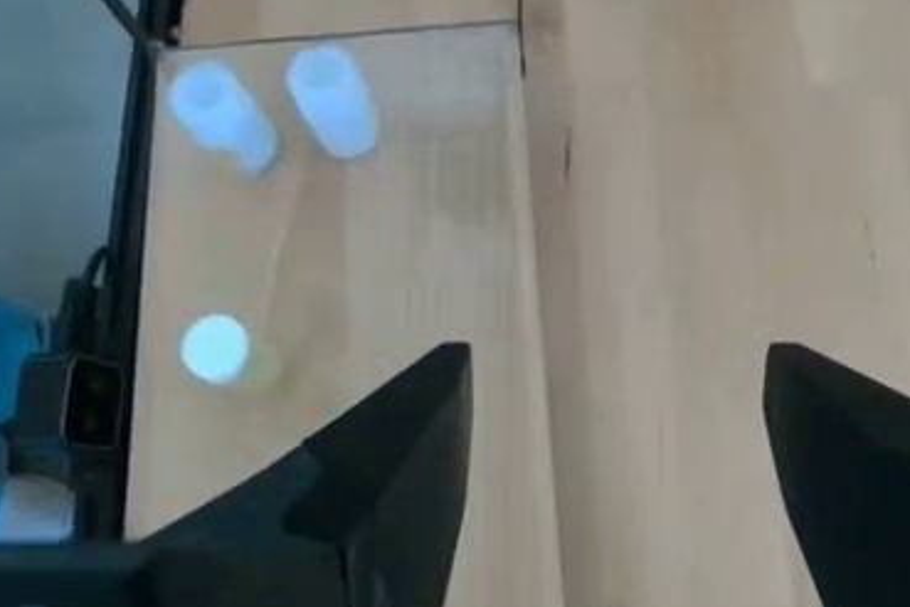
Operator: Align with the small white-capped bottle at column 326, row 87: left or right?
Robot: left
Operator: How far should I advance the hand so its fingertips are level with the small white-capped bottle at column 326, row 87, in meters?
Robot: approx. 0.263 m
